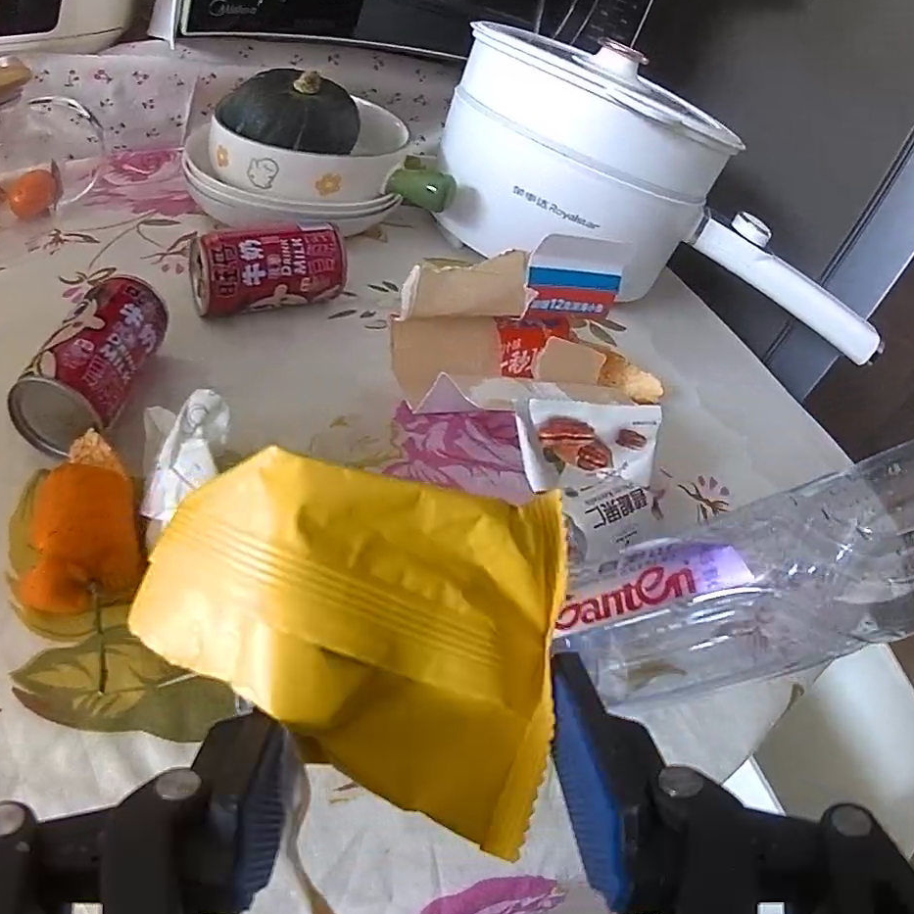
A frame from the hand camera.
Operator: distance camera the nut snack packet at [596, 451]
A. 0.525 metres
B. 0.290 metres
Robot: B.
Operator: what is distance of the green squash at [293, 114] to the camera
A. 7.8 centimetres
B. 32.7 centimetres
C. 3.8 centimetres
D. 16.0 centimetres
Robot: B.
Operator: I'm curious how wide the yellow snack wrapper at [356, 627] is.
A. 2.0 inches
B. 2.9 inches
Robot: A.
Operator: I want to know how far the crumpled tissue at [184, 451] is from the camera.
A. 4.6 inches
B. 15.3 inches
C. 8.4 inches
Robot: C.
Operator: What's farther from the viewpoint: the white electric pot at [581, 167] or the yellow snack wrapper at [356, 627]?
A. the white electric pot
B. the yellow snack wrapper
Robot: A.
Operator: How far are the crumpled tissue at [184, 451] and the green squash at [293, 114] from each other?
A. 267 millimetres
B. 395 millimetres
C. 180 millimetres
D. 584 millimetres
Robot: A.
